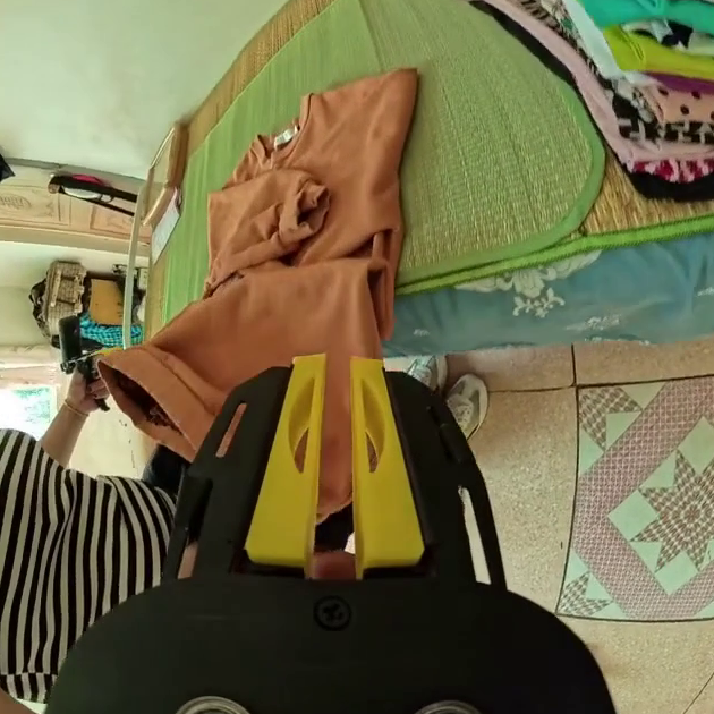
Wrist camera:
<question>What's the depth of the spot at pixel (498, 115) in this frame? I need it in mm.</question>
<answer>263 millimeters from the camera.</answer>
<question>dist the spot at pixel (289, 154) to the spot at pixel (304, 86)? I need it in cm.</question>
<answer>About 17.0 centimeters.</answer>
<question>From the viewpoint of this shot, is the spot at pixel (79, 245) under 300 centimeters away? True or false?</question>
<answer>True.</answer>
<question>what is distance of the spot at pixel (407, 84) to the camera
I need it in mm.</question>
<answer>I'd say 321 millimeters.</answer>
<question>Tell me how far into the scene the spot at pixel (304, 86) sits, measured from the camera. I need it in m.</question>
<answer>Somewhere near 0.494 meters.</answer>
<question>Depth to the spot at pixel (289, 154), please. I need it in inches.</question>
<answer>About 20.0 inches.</answer>
